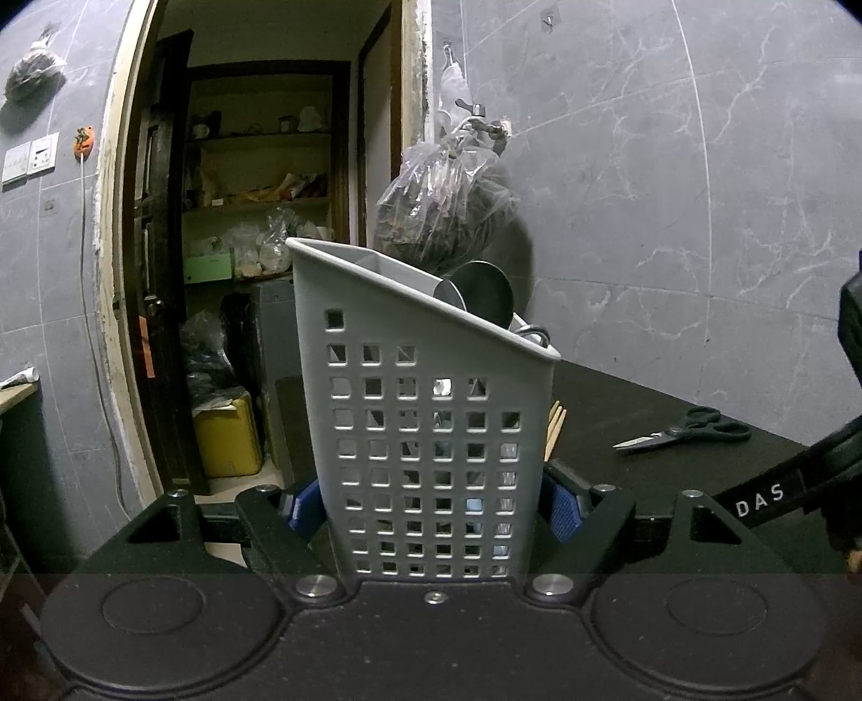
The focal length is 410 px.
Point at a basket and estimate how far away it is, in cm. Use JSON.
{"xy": [429, 403], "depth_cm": 10.2}
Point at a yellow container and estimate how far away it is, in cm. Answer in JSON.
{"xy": [226, 432], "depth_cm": 155.9}
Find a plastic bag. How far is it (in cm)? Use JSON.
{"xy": [450, 198], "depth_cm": 59.4}
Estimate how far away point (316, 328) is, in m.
0.10
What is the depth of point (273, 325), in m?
1.16
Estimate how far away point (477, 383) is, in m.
0.10
